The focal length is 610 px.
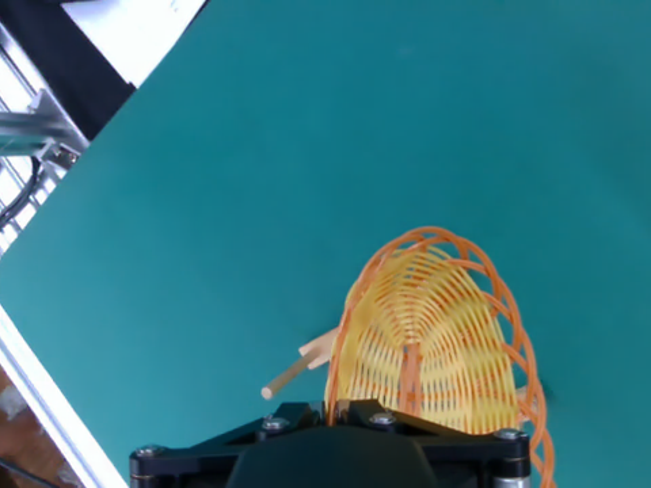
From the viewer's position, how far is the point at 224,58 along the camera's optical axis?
0.545 metres

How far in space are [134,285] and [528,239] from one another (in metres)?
0.380

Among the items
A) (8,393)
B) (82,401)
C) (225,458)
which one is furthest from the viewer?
(8,393)

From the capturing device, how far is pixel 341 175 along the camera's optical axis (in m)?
0.518

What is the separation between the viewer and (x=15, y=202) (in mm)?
662

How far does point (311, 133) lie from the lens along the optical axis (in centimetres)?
52.3

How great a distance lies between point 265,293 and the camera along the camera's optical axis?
0.562m

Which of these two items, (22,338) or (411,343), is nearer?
(411,343)

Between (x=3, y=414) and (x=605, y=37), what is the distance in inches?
84.55

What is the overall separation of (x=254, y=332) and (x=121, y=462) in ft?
0.757

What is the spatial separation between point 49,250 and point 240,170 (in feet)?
0.814

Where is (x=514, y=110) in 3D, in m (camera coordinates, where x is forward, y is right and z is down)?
(0.458, 0.141, -0.100)

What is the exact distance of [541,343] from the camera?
1.553 ft

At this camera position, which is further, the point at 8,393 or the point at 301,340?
the point at 8,393

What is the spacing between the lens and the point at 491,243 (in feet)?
1.565

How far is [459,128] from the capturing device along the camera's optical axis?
0.475m

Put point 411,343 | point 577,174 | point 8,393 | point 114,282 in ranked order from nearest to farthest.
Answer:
point 411,343 → point 577,174 → point 114,282 → point 8,393

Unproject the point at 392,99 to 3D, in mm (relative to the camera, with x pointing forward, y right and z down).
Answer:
(492, 54, -116)

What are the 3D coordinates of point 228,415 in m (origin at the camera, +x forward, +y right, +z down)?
(0.598, -0.094, 0.167)

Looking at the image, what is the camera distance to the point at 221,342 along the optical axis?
1.932 ft

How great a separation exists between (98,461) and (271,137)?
0.412 meters

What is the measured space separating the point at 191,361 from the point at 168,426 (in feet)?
0.261
